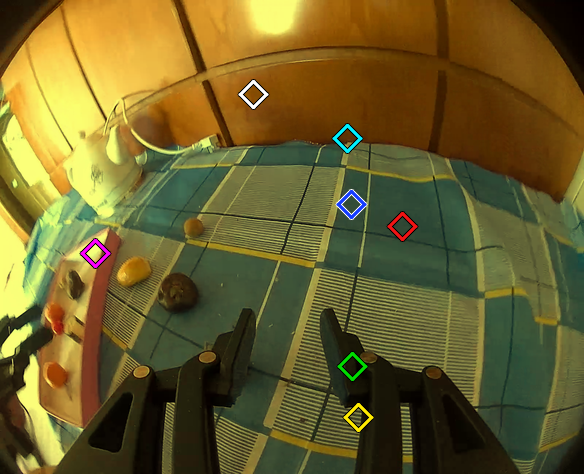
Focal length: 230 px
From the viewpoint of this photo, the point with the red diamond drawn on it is 22 centimeters away.
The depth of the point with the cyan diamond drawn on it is 33 centimeters.
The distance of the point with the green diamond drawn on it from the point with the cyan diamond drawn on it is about 36 centimeters.
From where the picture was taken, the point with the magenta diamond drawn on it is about 29 centimeters away.
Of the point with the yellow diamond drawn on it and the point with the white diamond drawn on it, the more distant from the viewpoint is the point with the white diamond drawn on it.
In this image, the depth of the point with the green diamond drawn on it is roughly 7 centimeters.
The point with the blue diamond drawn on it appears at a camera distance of 25 centimeters.
